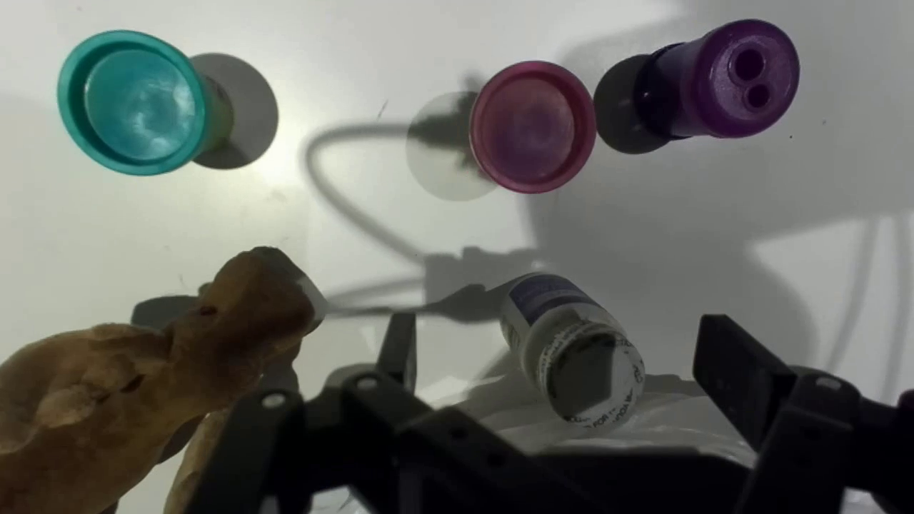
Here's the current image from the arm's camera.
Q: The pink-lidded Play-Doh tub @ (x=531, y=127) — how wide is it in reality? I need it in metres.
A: about 0.050 m
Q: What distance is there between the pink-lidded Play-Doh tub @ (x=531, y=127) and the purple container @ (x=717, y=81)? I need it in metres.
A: about 0.075 m
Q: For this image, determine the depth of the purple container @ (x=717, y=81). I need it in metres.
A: about 0.207 m
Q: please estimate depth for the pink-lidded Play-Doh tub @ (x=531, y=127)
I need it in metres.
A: about 0.210 m
